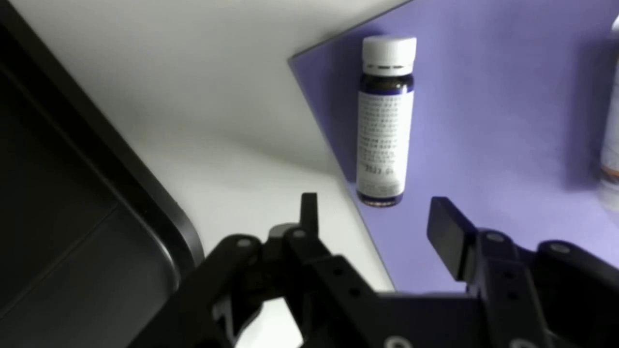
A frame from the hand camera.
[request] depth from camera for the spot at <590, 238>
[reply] 200 mm
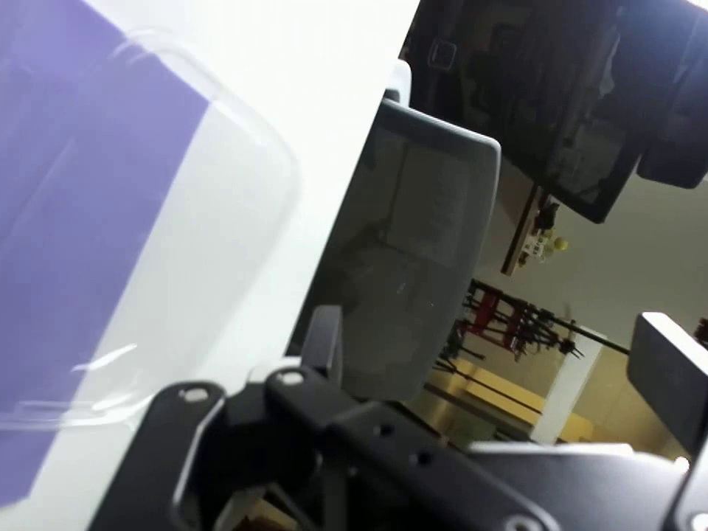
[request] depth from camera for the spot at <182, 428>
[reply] 100 mm
